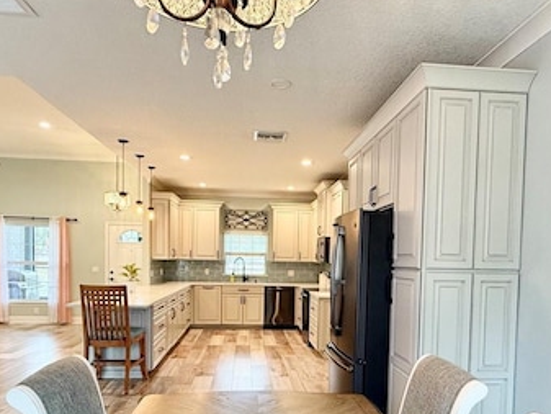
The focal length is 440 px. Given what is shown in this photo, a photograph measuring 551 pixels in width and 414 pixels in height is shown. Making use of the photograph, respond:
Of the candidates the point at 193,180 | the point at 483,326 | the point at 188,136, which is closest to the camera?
the point at 483,326

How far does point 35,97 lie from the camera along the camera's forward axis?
5135 mm

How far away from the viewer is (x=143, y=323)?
4.79 meters

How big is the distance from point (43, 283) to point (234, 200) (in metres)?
3.96

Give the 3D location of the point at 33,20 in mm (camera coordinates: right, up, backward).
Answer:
(-1339, 999, -2665)

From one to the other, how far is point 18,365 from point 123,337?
6.06 feet

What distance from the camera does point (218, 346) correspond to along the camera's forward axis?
665 centimetres

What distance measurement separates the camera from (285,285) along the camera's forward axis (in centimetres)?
831

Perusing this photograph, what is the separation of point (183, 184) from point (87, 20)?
5.70 metres

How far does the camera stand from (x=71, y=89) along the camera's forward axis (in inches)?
143

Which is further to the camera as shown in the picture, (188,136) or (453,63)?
(188,136)

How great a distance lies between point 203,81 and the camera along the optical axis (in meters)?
3.42

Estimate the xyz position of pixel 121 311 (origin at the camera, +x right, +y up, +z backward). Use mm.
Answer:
(-1514, -1055, -4245)

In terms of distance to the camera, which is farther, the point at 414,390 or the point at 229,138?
the point at 229,138

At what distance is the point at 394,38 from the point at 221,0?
1601 millimetres

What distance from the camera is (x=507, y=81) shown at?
2.62m

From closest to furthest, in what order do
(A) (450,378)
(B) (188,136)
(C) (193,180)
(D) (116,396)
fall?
(A) (450,378)
(D) (116,396)
(B) (188,136)
(C) (193,180)

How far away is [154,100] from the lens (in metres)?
3.83

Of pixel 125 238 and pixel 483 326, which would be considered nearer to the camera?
pixel 483 326

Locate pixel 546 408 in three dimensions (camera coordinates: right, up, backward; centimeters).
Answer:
(145, -107, -216)

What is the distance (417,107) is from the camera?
279 centimetres

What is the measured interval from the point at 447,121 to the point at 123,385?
394 centimetres

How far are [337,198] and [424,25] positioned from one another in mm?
3946
